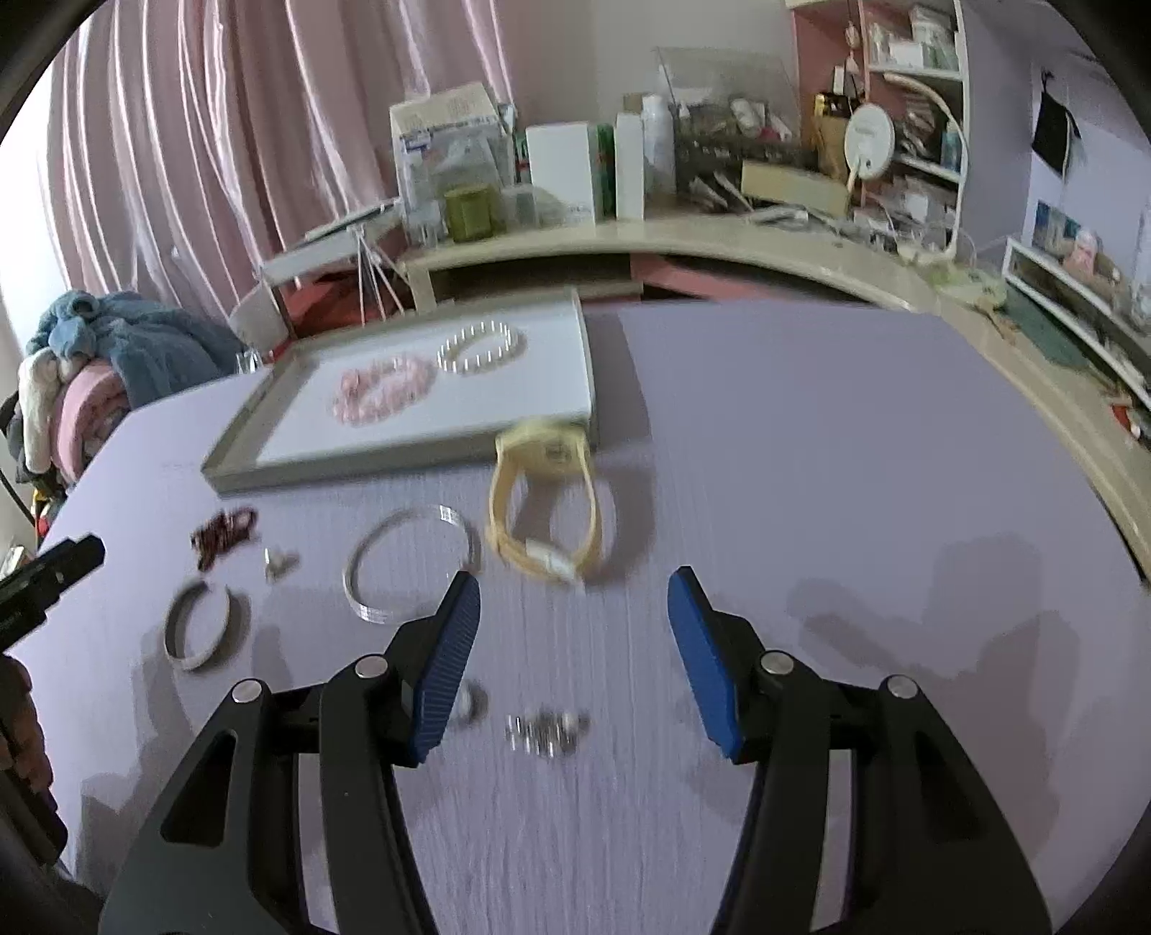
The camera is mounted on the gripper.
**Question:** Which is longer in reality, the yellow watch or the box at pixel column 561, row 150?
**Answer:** box

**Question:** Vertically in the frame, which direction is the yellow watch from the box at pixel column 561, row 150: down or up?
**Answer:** down

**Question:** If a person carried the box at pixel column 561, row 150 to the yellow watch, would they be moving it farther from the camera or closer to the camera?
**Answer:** closer

